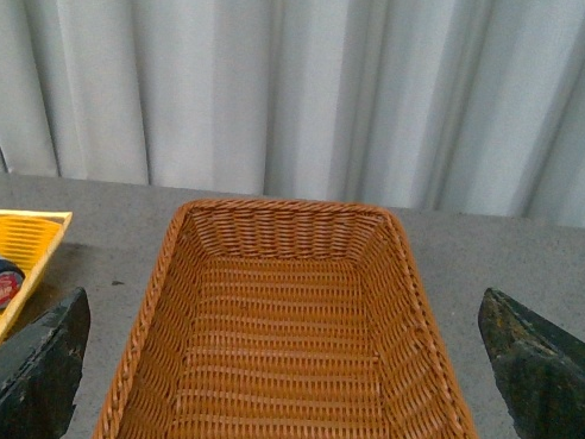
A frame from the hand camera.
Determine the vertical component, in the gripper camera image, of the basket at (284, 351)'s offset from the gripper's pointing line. Down by 26.4 centimetres
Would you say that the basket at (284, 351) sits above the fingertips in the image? No
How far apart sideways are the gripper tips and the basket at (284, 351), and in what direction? Right by 3.5 centimetres
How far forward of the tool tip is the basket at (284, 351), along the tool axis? About 22.0 centimetres
